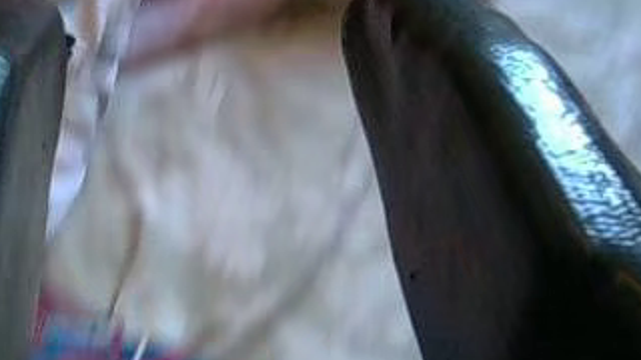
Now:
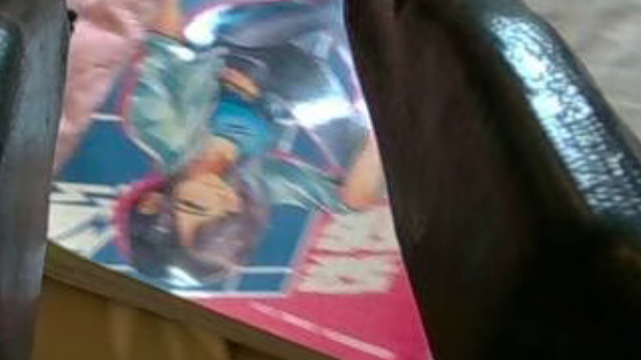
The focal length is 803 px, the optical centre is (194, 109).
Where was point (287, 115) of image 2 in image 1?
out of view
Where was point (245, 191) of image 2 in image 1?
out of view
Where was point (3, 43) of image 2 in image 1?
on the gripper
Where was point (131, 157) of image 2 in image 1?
out of view
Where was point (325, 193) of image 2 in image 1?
out of view
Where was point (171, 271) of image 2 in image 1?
out of view
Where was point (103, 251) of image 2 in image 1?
out of view
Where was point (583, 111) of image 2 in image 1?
on the gripper
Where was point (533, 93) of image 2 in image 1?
on the gripper
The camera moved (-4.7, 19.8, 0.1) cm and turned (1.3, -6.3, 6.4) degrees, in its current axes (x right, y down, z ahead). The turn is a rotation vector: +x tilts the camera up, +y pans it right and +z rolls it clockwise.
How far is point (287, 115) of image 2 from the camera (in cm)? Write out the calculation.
In image 1: out of view, so can't triangulate
Depth by eye: about 33.1 cm
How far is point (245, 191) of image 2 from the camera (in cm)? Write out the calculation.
In image 1: out of view, so can't triangulate
Depth by eye: about 30.4 cm
